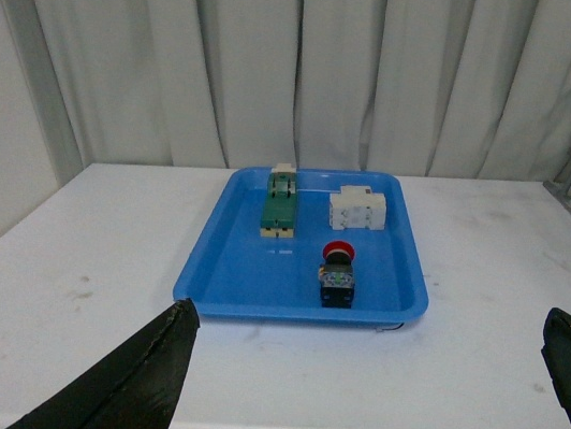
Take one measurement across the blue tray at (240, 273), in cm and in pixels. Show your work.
True size ≈ 25.9 cm
Opposite edges: (199, 237), (417, 253)
Size in pixels = √((417 − 199)² + (253 − 237)²) = 219 px
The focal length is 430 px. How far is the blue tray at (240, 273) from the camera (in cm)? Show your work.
Depth = focal length × true size ÷ size in pixels = 430 × 25.9 ÷ 219 = 50.9 cm
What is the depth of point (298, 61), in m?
0.646
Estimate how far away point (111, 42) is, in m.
0.623
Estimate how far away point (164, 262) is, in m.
0.527
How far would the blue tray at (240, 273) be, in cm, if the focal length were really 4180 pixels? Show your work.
Depth = focal length × true size ÷ size in pixels = 4180 × 25.9 ÷ 219 = 494.3 cm
